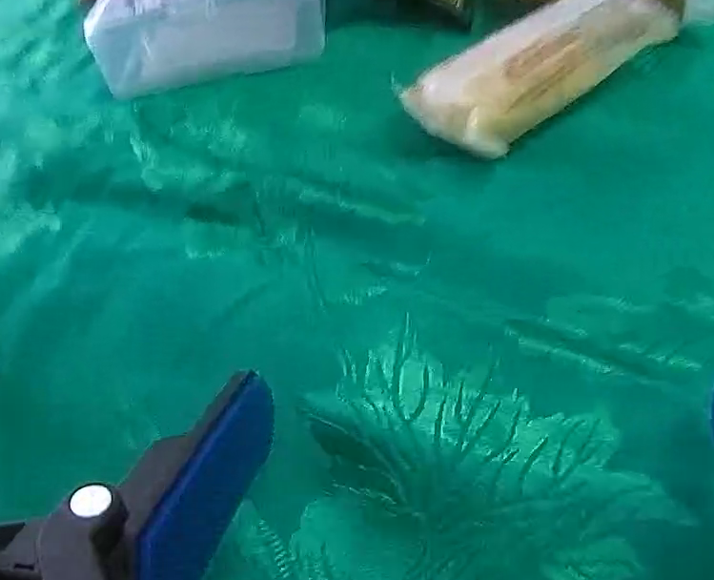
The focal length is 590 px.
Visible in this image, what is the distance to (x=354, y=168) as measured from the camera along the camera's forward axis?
0.167m

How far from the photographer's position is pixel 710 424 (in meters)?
0.110

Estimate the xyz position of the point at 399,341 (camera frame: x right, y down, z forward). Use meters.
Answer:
(0.010, 0.012, 0.134)

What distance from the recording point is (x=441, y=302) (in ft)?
0.455

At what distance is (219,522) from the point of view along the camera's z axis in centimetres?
9.7

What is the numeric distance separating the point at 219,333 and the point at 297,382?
0.080 feet

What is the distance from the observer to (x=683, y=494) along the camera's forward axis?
10.4 cm

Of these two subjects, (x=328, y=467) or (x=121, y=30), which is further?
(x=121, y=30)

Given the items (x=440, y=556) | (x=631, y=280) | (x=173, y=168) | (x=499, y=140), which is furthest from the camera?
(x=173, y=168)

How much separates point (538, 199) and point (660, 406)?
0.065m

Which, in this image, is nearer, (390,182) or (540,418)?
(540,418)

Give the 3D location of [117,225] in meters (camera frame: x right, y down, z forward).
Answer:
(-0.073, -0.017, 0.167)

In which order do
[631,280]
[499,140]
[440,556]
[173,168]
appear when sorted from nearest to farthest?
[440,556] → [631,280] → [499,140] → [173,168]

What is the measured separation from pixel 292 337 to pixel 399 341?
26 mm

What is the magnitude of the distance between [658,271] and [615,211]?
2.2 centimetres

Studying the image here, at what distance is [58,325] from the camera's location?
0.493 ft

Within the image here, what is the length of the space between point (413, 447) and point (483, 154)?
3.30 inches

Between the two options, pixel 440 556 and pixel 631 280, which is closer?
pixel 440 556

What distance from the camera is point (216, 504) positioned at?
9.6 cm

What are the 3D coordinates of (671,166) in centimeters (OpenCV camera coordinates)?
(9.2, -3.6, 15.2)

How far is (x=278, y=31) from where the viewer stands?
0.630 ft

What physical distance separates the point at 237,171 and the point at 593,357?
0.370 ft

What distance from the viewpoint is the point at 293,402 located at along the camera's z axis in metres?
0.130
